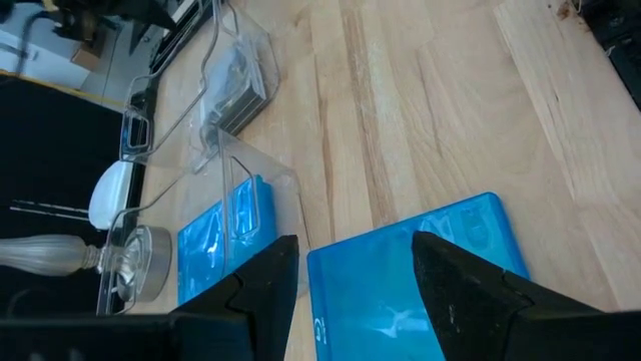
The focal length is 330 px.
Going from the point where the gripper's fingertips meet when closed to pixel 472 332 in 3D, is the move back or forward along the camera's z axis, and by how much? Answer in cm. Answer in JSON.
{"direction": "back", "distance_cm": 3.7}

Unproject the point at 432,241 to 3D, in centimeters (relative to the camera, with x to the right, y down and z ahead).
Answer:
(3.2, 1.7, 9.6)

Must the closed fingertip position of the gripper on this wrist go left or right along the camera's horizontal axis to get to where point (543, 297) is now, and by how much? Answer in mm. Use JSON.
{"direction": "right", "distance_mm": 33}

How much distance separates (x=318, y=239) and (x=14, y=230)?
2.10 meters

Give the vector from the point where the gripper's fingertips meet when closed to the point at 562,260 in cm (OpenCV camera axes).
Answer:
(13.0, 2.5, 7.8)

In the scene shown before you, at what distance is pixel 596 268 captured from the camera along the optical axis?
177 millimetres

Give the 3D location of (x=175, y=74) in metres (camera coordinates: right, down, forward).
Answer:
(-0.321, -0.238, 0.702)

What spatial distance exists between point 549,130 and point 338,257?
0.594ft

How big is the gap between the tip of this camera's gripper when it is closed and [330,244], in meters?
0.20

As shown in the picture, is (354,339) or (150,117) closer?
(354,339)

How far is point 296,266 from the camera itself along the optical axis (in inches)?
3.93

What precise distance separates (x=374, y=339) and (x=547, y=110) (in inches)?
7.87

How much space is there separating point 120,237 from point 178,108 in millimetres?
263

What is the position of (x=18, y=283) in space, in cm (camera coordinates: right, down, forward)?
(-121.6, 39.5, 128.1)

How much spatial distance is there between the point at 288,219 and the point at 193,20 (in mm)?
563

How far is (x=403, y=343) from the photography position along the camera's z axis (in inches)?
8.87

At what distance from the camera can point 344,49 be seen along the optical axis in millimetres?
364

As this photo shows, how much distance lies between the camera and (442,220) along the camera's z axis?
0.23 meters

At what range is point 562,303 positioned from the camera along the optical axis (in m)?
0.06

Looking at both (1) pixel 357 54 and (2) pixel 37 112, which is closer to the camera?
(1) pixel 357 54

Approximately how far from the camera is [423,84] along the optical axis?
0.28 metres

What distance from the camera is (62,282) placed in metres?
1.38

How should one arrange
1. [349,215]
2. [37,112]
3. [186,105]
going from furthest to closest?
[37,112] → [186,105] → [349,215]

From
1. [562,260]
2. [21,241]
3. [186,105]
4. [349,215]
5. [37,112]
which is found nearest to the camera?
[562,260]

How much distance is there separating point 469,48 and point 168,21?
39.7 centimetres

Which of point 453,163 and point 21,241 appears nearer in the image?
point 453,163

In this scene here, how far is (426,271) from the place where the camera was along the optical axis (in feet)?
0.31
